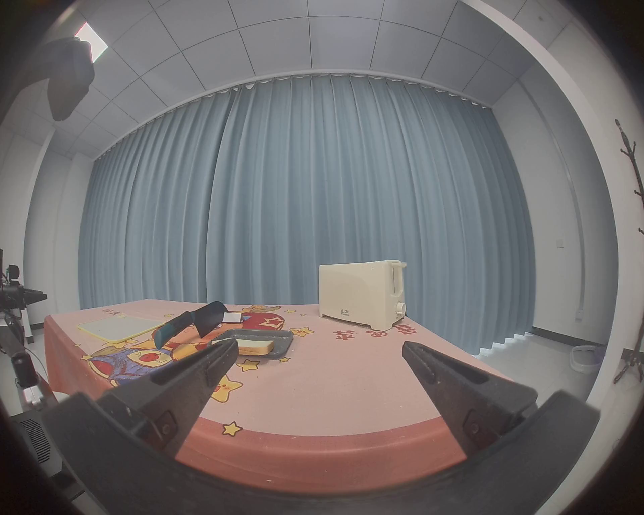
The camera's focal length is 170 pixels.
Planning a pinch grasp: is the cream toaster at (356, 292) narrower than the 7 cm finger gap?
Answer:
nope
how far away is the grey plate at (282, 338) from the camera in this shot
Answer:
~33.0 cm
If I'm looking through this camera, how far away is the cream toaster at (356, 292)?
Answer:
~40.5 cm
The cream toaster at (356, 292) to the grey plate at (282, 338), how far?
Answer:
~19.6 cm
